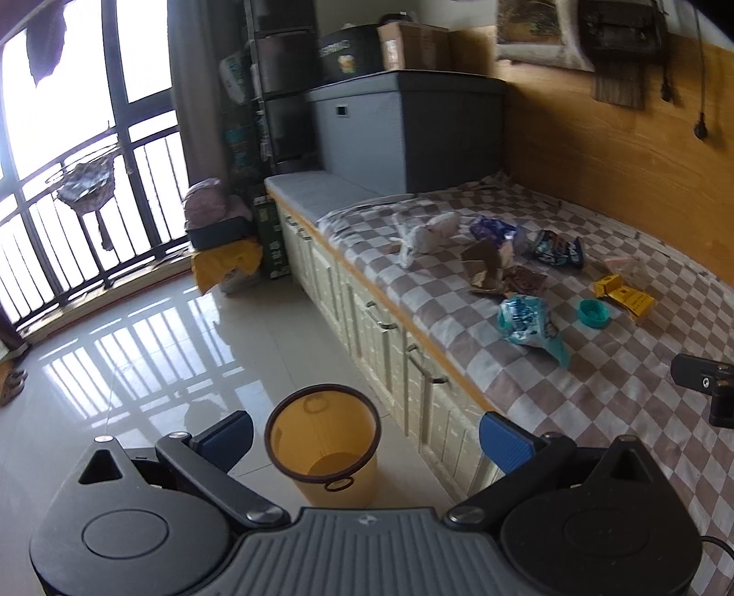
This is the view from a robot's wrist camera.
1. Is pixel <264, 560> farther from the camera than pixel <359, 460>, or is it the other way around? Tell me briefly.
Pixel <359, 460>, I'd say.
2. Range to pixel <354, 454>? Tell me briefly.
Close to 89.4 centimeters.
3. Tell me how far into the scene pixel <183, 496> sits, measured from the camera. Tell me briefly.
6.1 centimeters, roughly.
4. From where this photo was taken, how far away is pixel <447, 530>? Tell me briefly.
About 5.6 centimeters from the camera.
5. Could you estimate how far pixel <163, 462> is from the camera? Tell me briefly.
I'd say 8.0 centimeters.
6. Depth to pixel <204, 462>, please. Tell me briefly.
It's about 7.9 centimeters away.
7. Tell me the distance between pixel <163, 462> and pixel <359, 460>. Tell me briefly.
About 57.0 centimeters apart.
